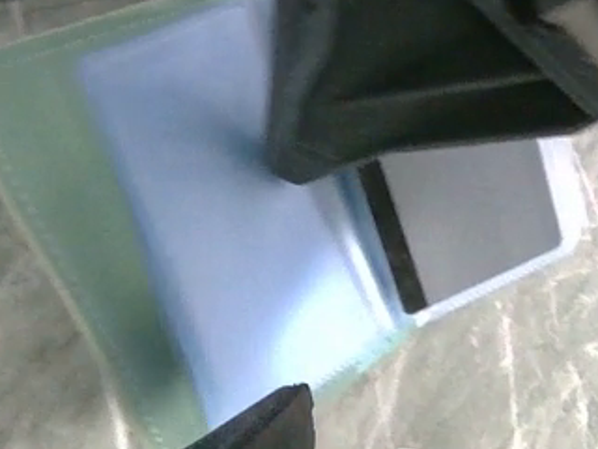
What's the straight distance from the spot at pixel (333, 19) over to the spot at pixel (449, 255) in millimetres? No need to be exact.
101 mm.
If you measured straight from the spot at pixel (419, 159) to the spot at pixel (6, 154) with a ruler, what would you get in millimetres? No need to be exact.
93 mm.
What's the depth to the spot at pixel (466, 380) in millimetres? No need to be exact.
249 mm.
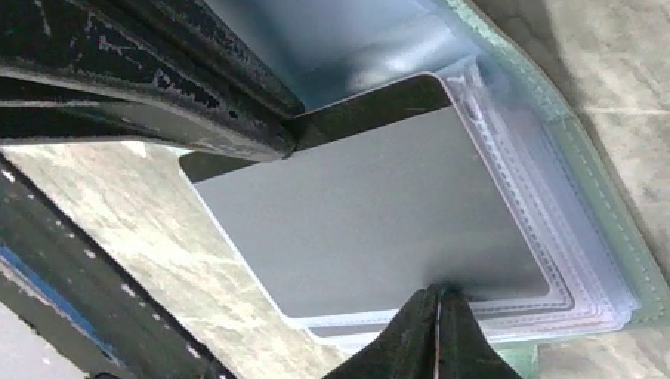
What's the straight distance from the spot at pixel (148, 132) over to the spot at pixel (405, 150) in millimetres? No need to be exact.
51 mm.
If you measured straight from the spot at pixel (261, 126) to the spot at pixel (253, 182) with a ruler, what would you get in millimetres? No need to be exact.
34 mm.
What's the depth to the spot at pixel (487, 79) in millimetres? No need to be exact.
116 mm.
